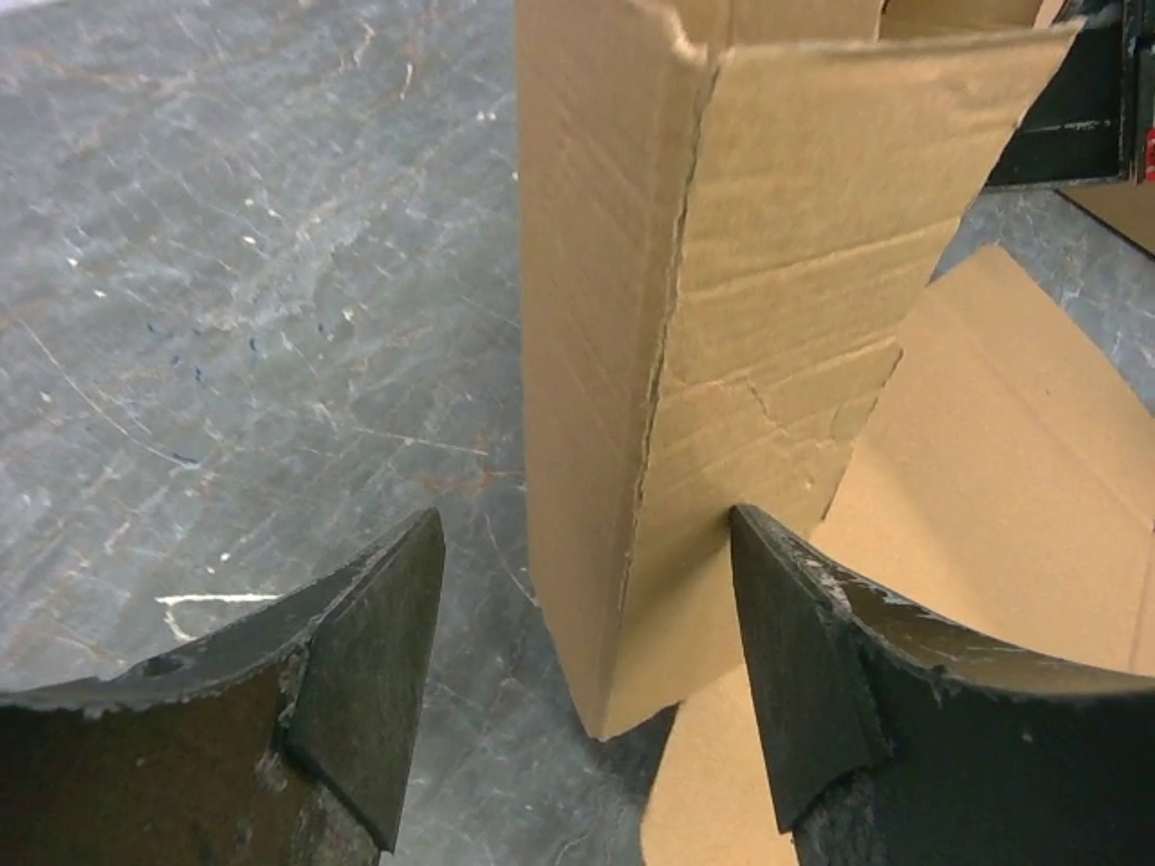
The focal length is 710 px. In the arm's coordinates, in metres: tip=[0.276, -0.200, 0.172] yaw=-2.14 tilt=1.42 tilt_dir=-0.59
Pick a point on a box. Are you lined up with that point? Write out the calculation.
Box: pixel (751, 175)
Spot straight below the gripper: (521, 680)
Gap right in the picture: about 0.012 m
Gap up in the picture: about 0.016 m
Picture right, in the arm's axes = (cos(yaw), sin(yaw)) = (cos(-2.14), sin(-2.14)) = (-0.539, -0.842)
Picture up, in the arm's axes = (-sin(yaw), cos(yaw)) = (0.842, -0.539)
Move = gap right * picture right + gap up * picture up = 0.012 * (-0.539, -0.842) + 0.016 * (0.842, -0.539) = (0.007, -0.019) m
Target = tip + move = (0.276, -0.200) + (0.007, -0.019) = (0.283, -0.219) m
Distance to move = sqrt(0.007^2 + (-0.019)^2) = 0.02025 m
Lined up (within 0.02 m)? 0.02025 >= 0.02, so no
